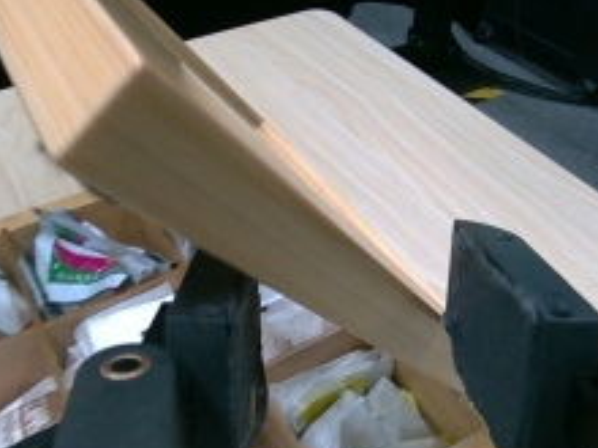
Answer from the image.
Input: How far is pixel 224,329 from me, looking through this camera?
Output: 7.0 centimetres
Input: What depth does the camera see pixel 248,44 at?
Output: 60.4 centimetres
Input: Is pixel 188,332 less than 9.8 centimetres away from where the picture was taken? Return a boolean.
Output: True
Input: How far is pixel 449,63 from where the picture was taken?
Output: 173.3 centimetres
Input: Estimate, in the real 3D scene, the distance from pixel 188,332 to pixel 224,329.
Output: 0.4 centimetres
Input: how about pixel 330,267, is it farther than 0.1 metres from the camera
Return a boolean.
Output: False
